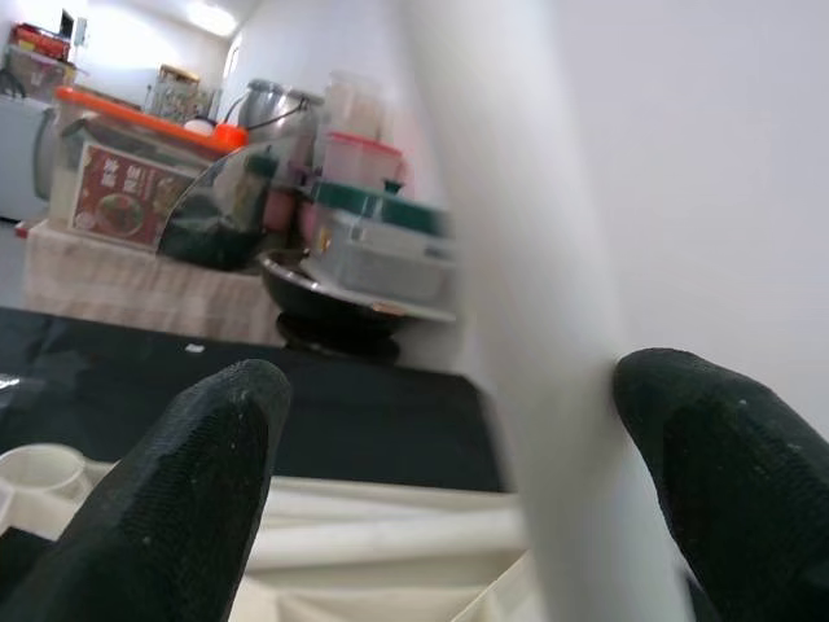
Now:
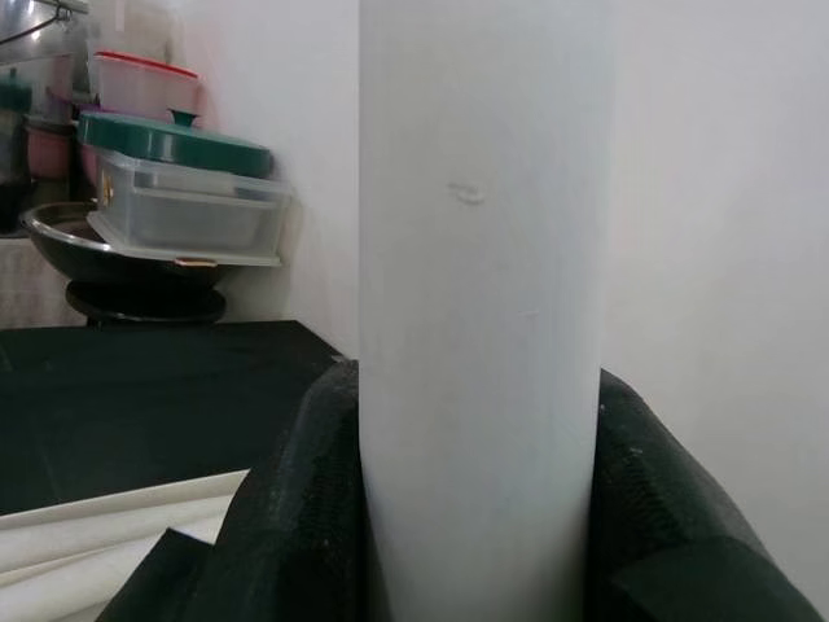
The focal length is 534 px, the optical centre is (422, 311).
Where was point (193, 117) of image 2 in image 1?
[400, 186]
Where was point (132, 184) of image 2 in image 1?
[349, 236]
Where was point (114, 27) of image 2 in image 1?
[342, 115]
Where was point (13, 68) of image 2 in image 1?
[269, 145]
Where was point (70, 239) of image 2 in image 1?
[290, 278]
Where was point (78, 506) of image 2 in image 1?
[308, 480]
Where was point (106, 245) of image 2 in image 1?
[318, 286]
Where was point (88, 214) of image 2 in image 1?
[302, 260]
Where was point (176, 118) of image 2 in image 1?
[387, 186]
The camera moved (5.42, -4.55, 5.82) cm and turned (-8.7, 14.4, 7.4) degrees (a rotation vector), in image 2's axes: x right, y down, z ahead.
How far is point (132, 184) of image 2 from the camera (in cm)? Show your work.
Match in image 1: (349, 236)
Lens distortion: small
Corrected for the turn = (349, 236) rotated by (8.7, -14.4, -7.4) degrees = (183, 162)
Disparity in x = 183 - 132 = 51 px
Pixels from centre = 183 - 422 = -239 px
Depth = (focal length * move right - pixels from centre * move ahead) / disparity = (534 * 5.42 - (-239) * 5.82) / 51 = (2894.28 - (-1390.98)) / 51 = 4285.26 / 51 = 84.0 cm
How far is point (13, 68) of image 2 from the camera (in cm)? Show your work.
Match in image 1: (269, 145)
Lens distortion: small
Corrected for the turn = (269, 145) rotated by (8.7, -14.4, -7.4) degrees = (62, 59)
Disparity in x = 62 - 13 = 49 px
Pixels from centre = 62 - 422 = -360 px
Depth = (focal length * move right - pixels from centre * move ahead) / disparity = (534 * 5.42 - (-360) * 5.82) / 49 = (2894.28 - (-2095.2)) / 49 = 4989.48 / 49 = 101.8 cm
